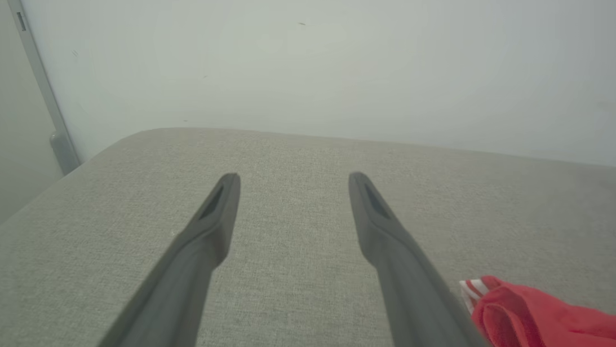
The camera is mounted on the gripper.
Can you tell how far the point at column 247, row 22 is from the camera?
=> ~539 millimetres.
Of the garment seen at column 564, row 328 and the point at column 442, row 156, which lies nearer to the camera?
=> The garment seen at column 564, row 328.
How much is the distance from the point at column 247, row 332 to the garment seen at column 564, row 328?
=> ~215 millimetres.
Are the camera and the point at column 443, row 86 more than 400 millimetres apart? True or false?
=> True.
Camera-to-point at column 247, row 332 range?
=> ~195 millimetres.
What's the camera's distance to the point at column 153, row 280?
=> ~65 millimetres.
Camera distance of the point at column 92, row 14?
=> ~555 millimetres.
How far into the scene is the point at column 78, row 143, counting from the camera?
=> ~750 millimetres.
